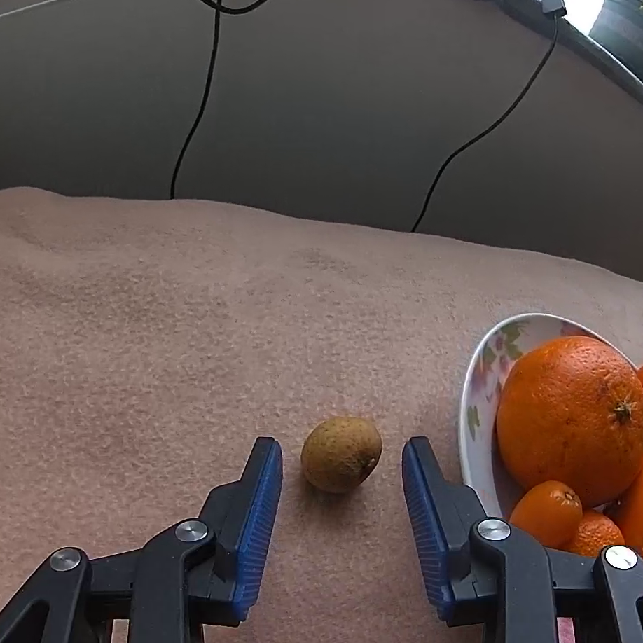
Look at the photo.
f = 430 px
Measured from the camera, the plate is 159 mm away.
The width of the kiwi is 26 mm.
